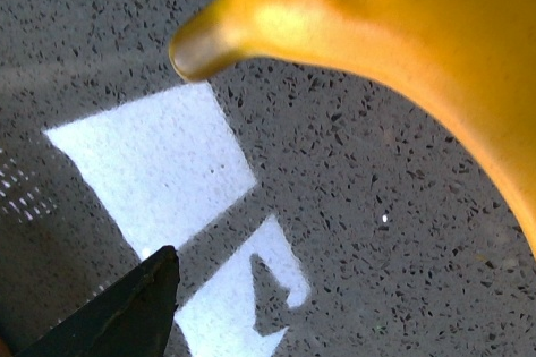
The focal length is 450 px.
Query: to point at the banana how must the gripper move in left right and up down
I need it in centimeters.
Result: 0.8 to the right, 5.2 up
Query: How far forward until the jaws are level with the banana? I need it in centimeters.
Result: 1.8
